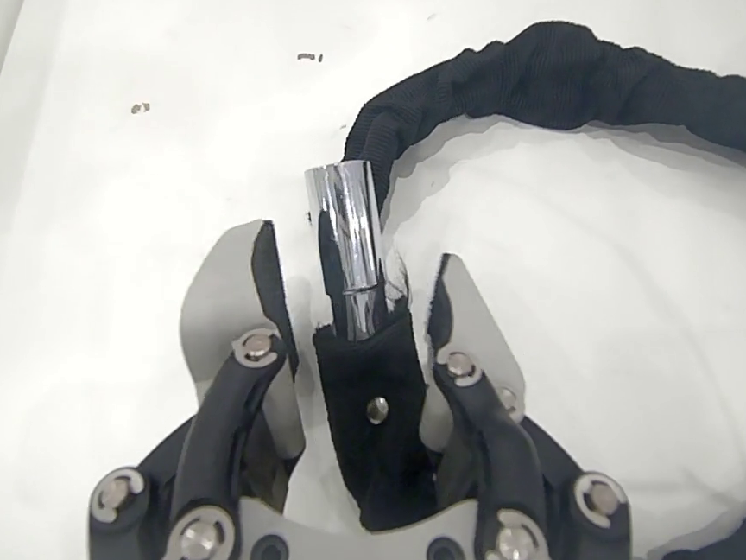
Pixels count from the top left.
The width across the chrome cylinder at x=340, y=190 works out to 0.7 in.
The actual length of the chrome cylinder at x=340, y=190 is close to 2.0 in.
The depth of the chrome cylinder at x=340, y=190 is 4.6 in.
